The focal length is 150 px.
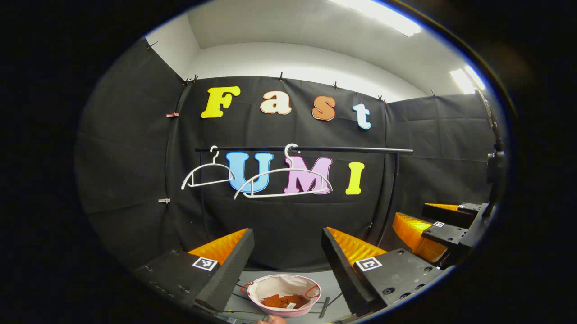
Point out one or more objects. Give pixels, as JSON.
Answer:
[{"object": "black rail", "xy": [316, 149]}, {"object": "pink laundry hamper", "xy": [284, 294]}, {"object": "black upright post", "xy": [391, 197]}, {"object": "grey floor", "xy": [333, 288]}]

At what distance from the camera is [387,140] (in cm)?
106.1

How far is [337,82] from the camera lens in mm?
1113

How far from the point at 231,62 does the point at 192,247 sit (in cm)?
208.8

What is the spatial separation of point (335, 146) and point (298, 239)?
2.900ft

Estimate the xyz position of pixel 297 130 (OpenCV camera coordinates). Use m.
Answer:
(0.063, -0.300, 1.059)

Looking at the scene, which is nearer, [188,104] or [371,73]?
[188,104]

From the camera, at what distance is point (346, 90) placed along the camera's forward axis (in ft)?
3.488

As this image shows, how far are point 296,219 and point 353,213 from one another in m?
0.503

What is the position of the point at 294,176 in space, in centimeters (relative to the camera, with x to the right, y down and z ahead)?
(3.7, 9.0, 102.7)

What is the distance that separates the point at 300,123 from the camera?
105.8 centimetres

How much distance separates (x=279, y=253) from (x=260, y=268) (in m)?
0.339

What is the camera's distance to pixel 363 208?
110.7cm

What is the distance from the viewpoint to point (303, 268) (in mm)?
1054

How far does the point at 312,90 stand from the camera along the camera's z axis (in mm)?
1058

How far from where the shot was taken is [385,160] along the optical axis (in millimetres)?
1127
